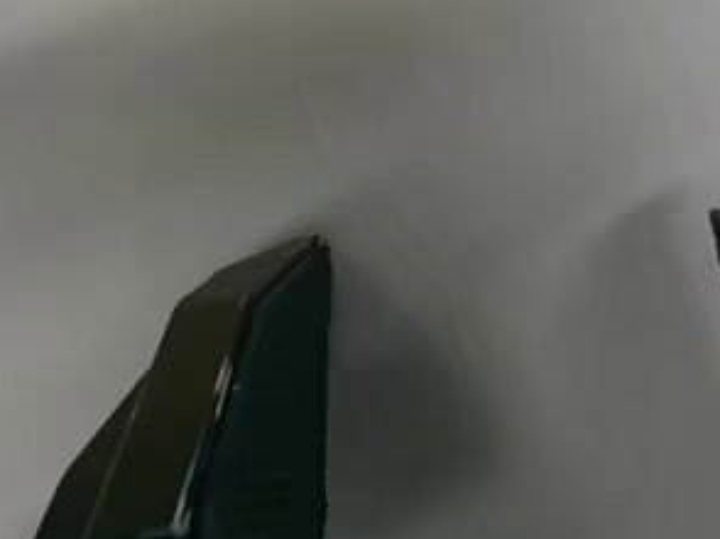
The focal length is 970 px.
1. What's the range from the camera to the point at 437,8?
approx. 0.12 m
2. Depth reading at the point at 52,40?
approx. 0.11 m
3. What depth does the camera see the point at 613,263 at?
approx. 0.11 m
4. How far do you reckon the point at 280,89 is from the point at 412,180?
approx. 0.02 m
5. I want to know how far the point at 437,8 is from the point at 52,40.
approx. 0.05 m
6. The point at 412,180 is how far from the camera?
approx. 0.11 m
